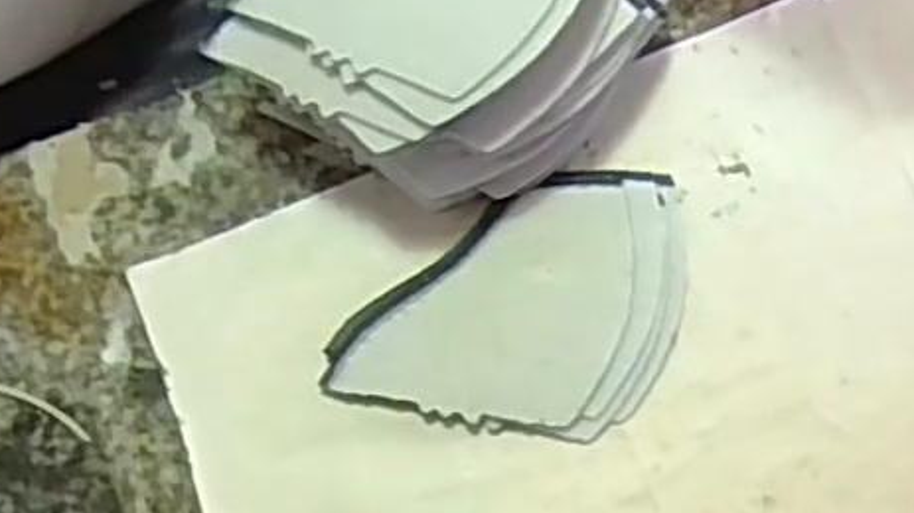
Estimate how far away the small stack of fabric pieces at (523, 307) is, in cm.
32.4
